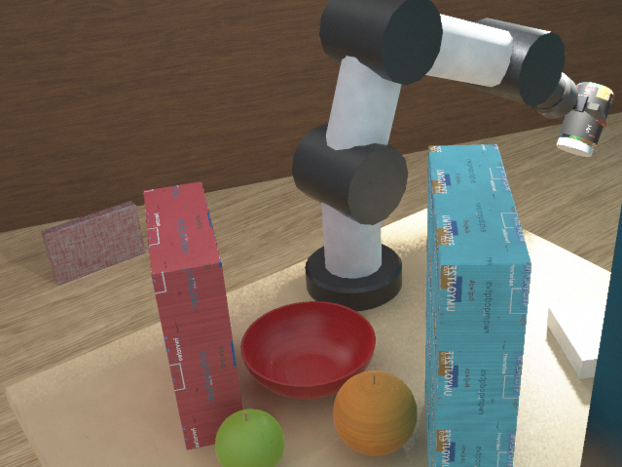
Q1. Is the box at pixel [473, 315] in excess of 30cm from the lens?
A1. yes

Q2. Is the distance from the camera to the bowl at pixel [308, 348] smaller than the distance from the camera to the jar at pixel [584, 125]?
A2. yes

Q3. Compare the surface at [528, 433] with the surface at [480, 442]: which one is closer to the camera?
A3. the surface at [480, 442]

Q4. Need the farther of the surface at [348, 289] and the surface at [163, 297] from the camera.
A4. the surface at [348, 289]

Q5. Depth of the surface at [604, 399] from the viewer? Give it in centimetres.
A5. about 62.1cm

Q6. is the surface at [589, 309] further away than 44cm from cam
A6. yes

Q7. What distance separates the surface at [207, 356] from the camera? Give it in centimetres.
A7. about 74.3cm

